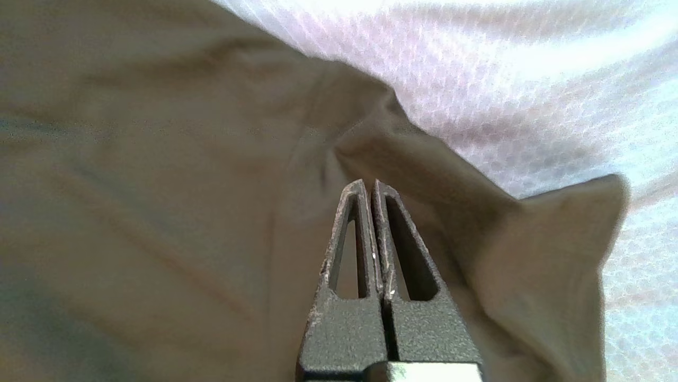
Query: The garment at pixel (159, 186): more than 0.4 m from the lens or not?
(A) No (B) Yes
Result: A
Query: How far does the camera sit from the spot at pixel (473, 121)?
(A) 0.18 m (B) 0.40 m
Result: A
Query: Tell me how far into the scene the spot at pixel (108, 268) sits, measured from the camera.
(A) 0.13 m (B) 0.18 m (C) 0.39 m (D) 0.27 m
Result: B
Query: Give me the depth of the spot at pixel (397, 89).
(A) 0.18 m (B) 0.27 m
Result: A
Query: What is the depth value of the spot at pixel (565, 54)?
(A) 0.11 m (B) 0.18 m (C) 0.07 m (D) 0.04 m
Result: B
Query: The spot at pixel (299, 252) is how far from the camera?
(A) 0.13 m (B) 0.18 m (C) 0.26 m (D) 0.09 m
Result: B
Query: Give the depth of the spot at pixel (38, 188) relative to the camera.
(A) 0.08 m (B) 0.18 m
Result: B
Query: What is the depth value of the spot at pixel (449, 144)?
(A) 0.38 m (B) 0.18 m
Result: B
